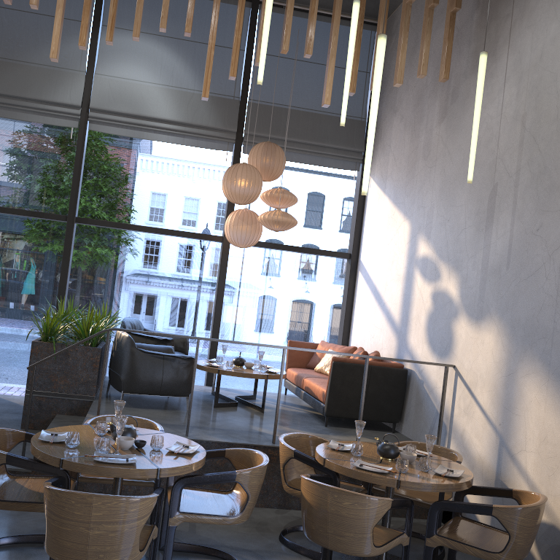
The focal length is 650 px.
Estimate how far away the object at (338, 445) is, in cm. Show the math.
Endpoints: (328, 443), (351, 448)
Real span: about 17.7 cm
Span in the image = sqrt((351 - 328)^2 + (448 - 443)^2) = 24 px
Depth = focal length * real span / span in the image = 650 * 17.7 / 24 = 479.4 cm
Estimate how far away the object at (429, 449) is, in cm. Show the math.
Endpoints: (428, 434), (429, 469)
Real span: about 24.3 cm
Span in the image = sqrt((429 - 428)^2 + (469 - 434)^2) = 35 px
Depth = focal length * real span / span in the image = 650 * 24.3 / 35 = 451.3 cm
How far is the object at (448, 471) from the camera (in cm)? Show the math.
Endpoints: (435, 469), (462, 475)
Real span: about 18.5 cm
Span in the image = sqrt((462 - 435)^2 + (475 - 469)^2) = 28 px
Depth = focal length * real span / span in the image = 650 * 18.5 / 28 = 429.5 cm
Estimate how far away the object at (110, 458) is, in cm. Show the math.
Endpoints: (84, 456), (136, 460)
Real span: about 29.7 cm
Span in the image = sqrt((136 - 84)^2 + (460 - 456)^2) = 52 px
Depth = focal length * real span / span in the image = 650 * 29.7 / 52 = 371.2 cm
